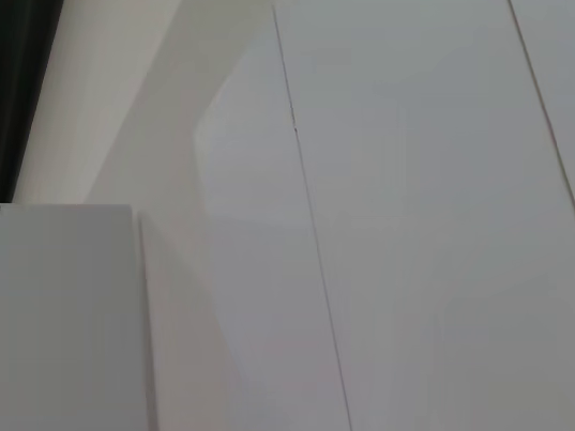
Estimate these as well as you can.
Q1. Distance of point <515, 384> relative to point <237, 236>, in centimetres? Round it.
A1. It's about 55 cm.

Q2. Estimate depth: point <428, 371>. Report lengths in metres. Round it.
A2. Point <428, 371> sits about 0.61 m away.

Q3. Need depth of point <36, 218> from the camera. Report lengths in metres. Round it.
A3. Maybe 1.49 m.

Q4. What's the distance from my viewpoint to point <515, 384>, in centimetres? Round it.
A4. Roughly 53 cm from the viewpoint.

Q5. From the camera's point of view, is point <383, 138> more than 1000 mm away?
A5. No.

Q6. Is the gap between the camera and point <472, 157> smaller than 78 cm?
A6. Yes.

